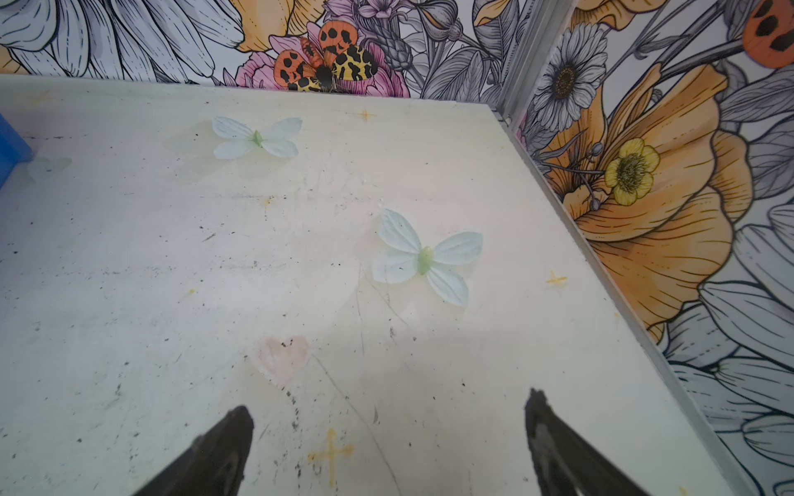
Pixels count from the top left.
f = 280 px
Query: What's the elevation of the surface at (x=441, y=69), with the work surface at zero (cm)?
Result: It's 2.6 cm up.
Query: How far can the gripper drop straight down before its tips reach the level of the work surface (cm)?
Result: I'd estimate 8.9 cm.
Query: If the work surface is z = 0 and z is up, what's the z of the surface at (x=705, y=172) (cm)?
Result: It's 7.8 cm up.
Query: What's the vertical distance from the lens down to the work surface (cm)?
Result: It's 19.5 cm up.
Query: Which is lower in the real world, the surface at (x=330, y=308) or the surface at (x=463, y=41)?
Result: It's the surface at (x=330, y=308).
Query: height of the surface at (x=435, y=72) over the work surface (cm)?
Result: It's 2.1 cm up.
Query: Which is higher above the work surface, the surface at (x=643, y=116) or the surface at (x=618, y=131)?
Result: It's the surface at (x=643, y=116).
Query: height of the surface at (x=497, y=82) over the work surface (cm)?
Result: It's 1.6 cm up.
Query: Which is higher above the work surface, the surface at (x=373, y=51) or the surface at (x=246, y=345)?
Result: The surface at (x=373, y=51) is higher.
